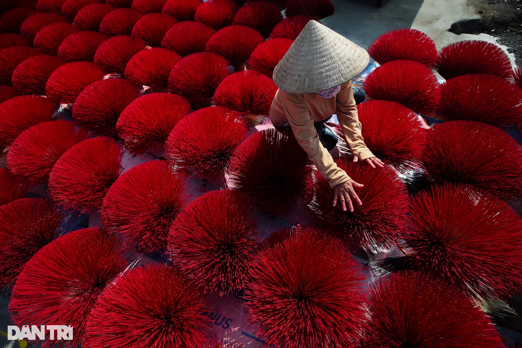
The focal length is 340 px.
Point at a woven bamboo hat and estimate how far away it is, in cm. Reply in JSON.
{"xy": [319, 61], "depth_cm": 142.4}
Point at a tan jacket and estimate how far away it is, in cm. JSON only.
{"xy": [316, 113], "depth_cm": 179.0}
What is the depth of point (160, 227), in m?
1.77
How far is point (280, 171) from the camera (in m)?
1.75
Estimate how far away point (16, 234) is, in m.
1.87
